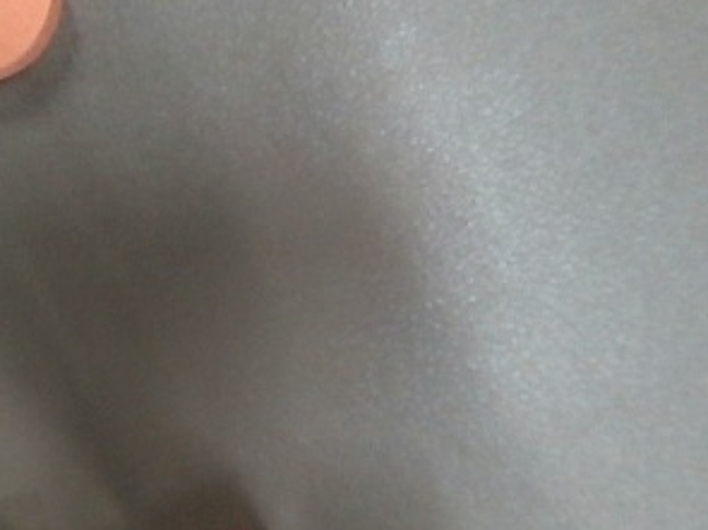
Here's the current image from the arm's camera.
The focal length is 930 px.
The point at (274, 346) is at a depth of 0.150 m.
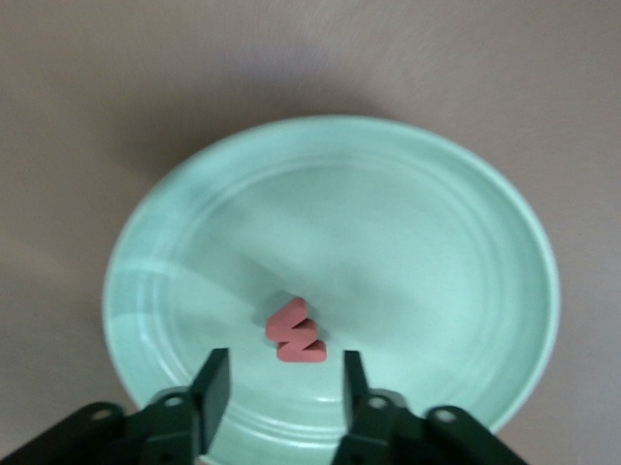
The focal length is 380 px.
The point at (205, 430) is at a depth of 0.123 m.
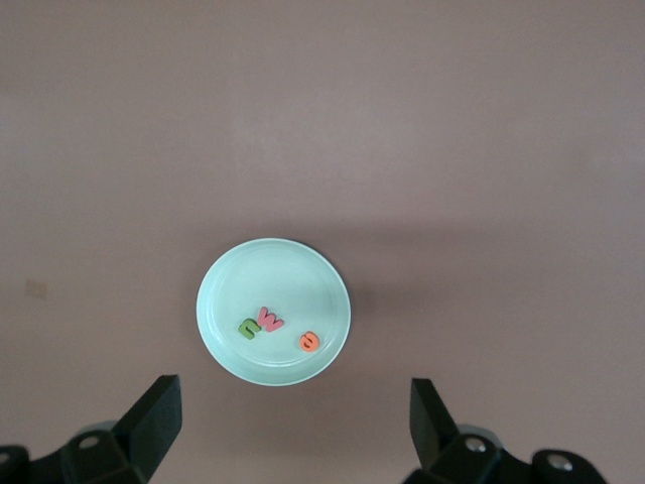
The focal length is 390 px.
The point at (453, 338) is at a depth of 0.521 m.
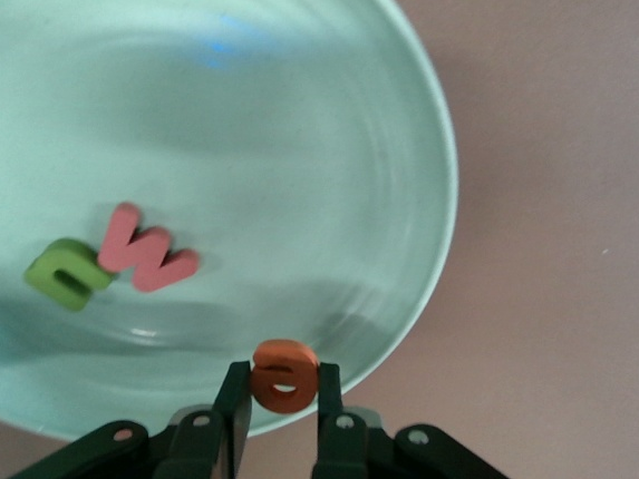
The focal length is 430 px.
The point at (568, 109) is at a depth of 0.167 m.
